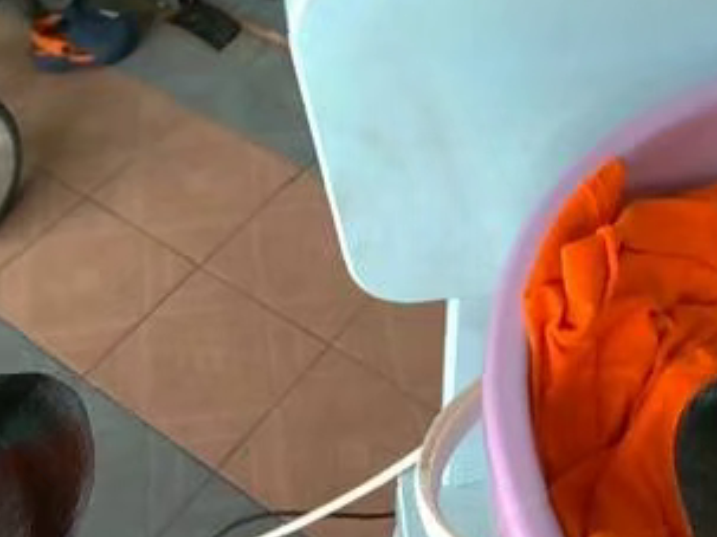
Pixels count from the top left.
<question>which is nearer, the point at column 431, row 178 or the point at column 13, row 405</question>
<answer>point at column 13, row 405</answer>
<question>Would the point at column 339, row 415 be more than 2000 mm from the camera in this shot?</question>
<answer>no</answer>
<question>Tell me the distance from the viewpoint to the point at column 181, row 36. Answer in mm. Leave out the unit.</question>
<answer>1309</answer>
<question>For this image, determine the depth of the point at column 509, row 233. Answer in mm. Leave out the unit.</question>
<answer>463</answer>
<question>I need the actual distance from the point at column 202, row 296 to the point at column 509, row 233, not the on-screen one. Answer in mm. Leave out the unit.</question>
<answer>647</answer>
